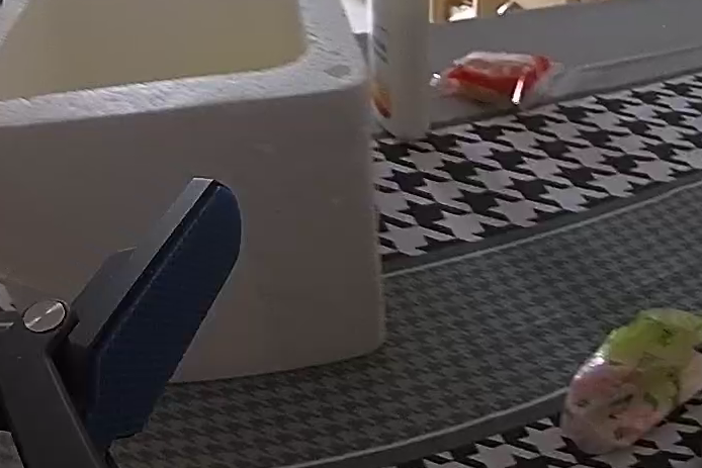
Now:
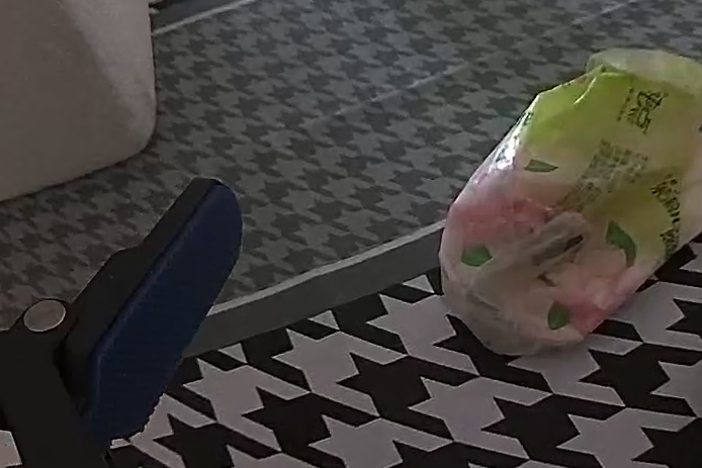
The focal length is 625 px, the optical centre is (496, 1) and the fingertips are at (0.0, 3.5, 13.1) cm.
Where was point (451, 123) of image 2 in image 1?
[559, 344]
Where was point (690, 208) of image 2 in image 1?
[686, 385]
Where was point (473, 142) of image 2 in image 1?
[571, 353]
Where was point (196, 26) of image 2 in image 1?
[396, 279]
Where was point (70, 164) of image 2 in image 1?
[332, 355]
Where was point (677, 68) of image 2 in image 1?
[682, 317]
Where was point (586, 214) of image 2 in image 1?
[635, 384]
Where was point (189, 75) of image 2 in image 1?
[398, 308]
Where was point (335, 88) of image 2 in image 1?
[491, 322]
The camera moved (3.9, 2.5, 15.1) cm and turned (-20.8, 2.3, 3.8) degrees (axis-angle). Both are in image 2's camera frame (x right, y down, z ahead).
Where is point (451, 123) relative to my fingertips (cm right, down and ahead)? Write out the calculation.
Same point in image 1: (559, 344)
Lens distortion: too large to triangulate
Estimated depth ≈ 16.9 cm
Right of the camera = (x - centre x) * depth / focal length = (451 - 496) * 16.9 / 625 = -1.2 cm
Down from the camera = (y - centre y) * depth / focal length = (123 - 1) * 16.9 / 625 = 3.3 cm
From the fingertips = (right, down, depth) - fingertips = (-1.2, 3.3, 16.9) - (0.0, 3.5, 13.1) = (-1.2, -0.2, 3.8) cm
Between the fingers? no
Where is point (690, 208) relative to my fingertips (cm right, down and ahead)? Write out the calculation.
Same point in image 1: (686, 385)
Lens distortion: too large to triangulate
Estimated depth ≈ 13.7 cm
Right of the camera ≈ 4.6 cm
Down from the camera ≈ 4.9 cm
From the fingertips = (right, down, depth) - fingertips = (4.6, 4.9, 13.7) - (0.0, 3.5, 13.1) = (4.6, 1.4, 0.6) cm
Between the fingers? maybe
